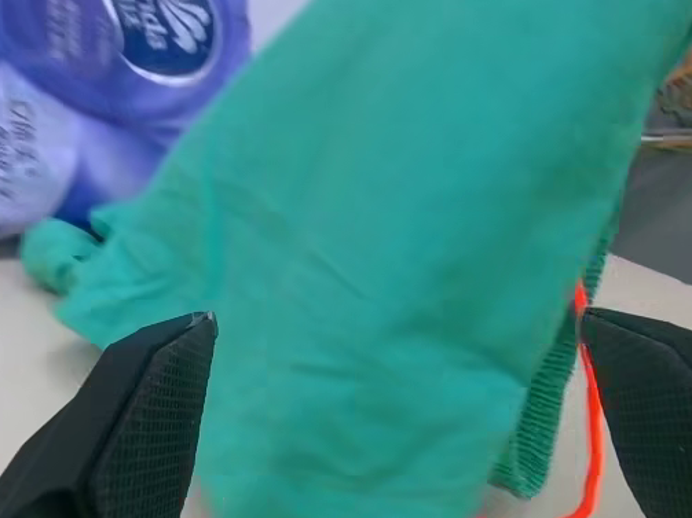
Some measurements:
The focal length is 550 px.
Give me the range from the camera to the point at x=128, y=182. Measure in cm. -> 42.8 cm
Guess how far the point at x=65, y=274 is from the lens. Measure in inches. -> 13.9 in
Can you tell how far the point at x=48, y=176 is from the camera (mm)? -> 396 mm
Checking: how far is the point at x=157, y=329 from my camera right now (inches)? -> 3.5 in
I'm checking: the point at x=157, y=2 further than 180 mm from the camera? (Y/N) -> Y
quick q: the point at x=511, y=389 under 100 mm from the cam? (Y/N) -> N
